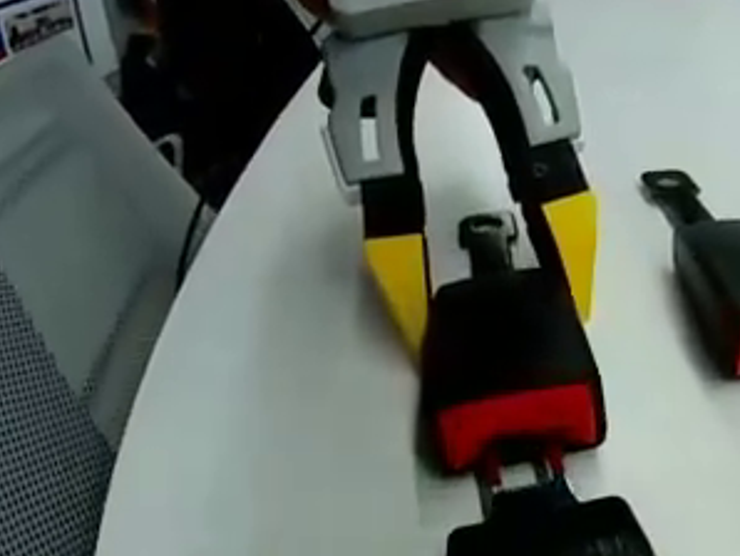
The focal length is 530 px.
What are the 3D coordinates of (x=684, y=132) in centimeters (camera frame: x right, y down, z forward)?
(22.6, -12.1, 34.0)

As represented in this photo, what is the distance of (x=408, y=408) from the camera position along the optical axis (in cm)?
18.8

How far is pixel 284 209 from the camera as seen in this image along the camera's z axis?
1.258 ft

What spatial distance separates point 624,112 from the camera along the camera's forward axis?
1.288 ft

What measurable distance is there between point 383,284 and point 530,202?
0.205 ft

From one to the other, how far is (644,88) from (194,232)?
420 millimetres

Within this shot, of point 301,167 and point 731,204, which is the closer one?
point 731,204

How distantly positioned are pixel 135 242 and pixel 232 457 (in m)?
0.24

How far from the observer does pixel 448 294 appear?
0.19 meters

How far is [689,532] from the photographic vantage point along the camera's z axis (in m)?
0.11

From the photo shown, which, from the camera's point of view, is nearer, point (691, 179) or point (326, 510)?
point (326, 510)

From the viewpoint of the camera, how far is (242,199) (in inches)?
16.92

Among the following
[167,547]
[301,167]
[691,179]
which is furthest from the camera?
[301,167]

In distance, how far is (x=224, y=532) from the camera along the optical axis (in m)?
0.17

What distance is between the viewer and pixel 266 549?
155 mm

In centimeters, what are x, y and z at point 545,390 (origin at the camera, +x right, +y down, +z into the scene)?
(4.6, 3.0, 13.1)

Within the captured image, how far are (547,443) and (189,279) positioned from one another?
267 mm

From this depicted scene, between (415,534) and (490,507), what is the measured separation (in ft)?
0.09

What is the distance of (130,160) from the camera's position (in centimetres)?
38.6

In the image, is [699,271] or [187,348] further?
[187,348]

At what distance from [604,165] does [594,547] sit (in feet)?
0.90

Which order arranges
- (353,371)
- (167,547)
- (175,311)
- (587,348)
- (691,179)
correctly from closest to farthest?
(587,348) → (167,547) → (353,371) → (691,179) → (175,311)

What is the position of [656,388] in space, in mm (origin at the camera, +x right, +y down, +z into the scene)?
(98, 37, 159)
